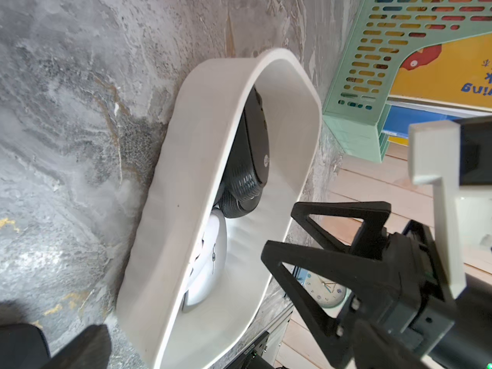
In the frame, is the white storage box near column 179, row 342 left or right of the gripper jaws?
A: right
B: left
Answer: B
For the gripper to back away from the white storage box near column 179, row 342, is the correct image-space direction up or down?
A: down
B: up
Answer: B
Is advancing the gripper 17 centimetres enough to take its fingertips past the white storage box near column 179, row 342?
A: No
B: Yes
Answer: B
